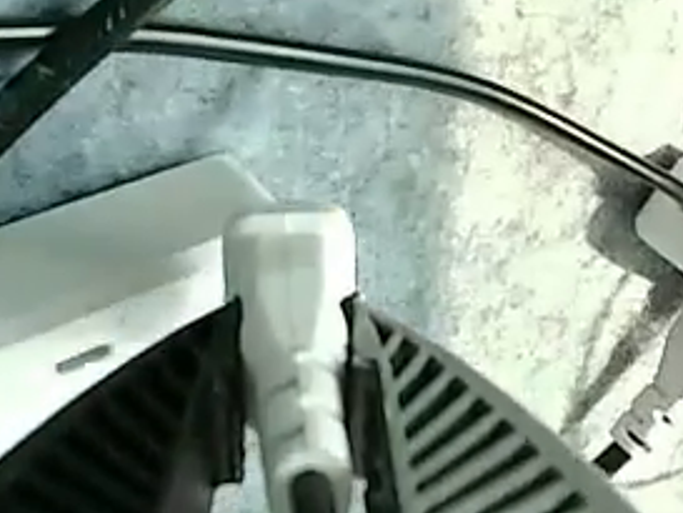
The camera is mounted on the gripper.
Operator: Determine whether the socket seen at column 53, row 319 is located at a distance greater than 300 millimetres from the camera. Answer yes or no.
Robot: No
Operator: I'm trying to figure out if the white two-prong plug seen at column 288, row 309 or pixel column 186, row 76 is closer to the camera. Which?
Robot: The white two-prong plug seen at column 288, row 309
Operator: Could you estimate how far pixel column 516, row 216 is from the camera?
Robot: About 199 millimetres
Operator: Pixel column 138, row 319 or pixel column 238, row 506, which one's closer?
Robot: Pixel column 138, row 319
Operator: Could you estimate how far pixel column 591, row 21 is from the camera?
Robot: About 183 millimetres
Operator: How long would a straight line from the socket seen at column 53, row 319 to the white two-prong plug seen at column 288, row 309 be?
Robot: About 30 millimetres
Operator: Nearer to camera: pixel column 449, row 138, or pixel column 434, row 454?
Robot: Pixel column 434, row 454
